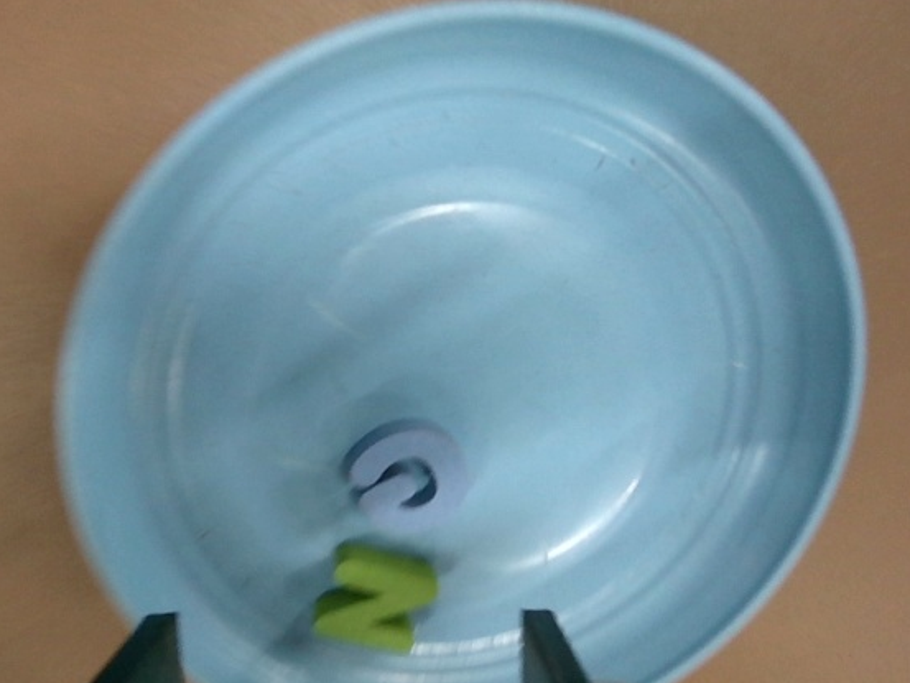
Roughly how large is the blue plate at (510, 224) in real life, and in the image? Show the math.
True size ≈ 20.2 cm
Edges: (81, 533), (841, 218)
Apparent size = √((841 - 81)² + (533 - 218)²) = 823 px
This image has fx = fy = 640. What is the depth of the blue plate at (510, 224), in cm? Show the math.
Depth = focal length · true size / apparent size = 640 · 20.2 / 823 = 15.7 cm
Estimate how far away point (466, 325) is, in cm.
16.5
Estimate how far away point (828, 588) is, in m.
0.212
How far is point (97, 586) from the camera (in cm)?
18.4
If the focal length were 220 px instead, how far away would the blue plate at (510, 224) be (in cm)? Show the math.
Depth = focal length · true size / apparent size = 220 · 20.2 / 823 = 5.4 cm
